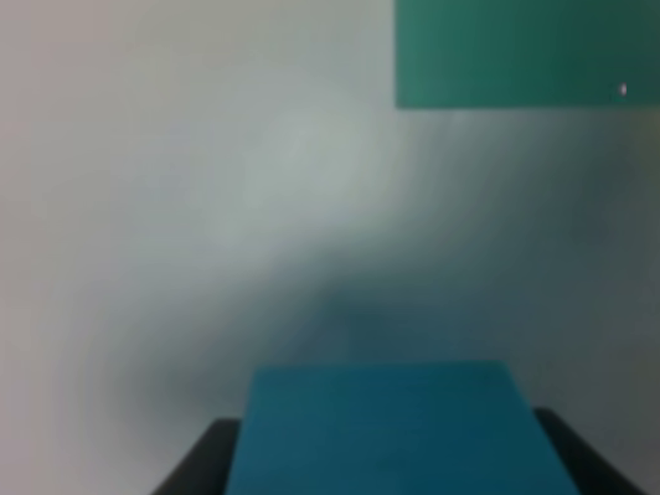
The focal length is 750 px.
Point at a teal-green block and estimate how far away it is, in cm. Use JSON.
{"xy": [490, 34], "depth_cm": 13.3}
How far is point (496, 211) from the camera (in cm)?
14.2
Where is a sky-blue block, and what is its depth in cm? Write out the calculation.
Pixel: (421, 459)
Edge pixels: (235, 460), (558, 460)
Apparent span = 558 − 235 = 323 px
Actual span ≈ 4.2 cm
Depth = focal length × actual span ÷ apparent span = 750 × 4.2 ÷ 323 = 9.8 cm
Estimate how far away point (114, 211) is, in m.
0.149
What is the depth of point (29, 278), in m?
0.154
